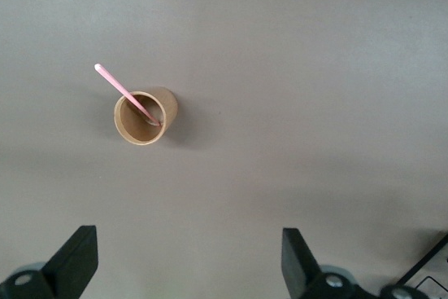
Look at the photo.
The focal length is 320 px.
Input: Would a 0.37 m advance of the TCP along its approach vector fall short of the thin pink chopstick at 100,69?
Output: No
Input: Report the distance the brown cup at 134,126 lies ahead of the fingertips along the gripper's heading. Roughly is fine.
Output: 0.37 m
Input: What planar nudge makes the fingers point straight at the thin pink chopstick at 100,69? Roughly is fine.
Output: Left by 0.12 m, up by 0.09 m
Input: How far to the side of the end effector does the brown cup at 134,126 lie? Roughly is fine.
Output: Left by 0.12 m
